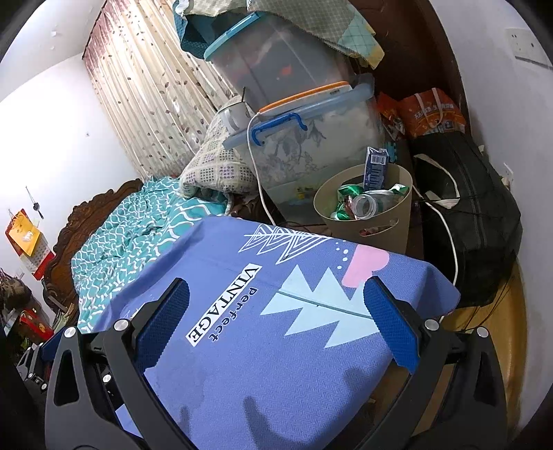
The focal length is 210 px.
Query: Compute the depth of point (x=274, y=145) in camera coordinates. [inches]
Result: 22
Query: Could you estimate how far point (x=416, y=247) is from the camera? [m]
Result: 0.47
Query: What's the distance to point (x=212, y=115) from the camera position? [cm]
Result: 132
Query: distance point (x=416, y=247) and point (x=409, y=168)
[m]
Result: 0.41
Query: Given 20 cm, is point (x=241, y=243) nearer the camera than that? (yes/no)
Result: no
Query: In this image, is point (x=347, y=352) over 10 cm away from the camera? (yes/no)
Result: yes
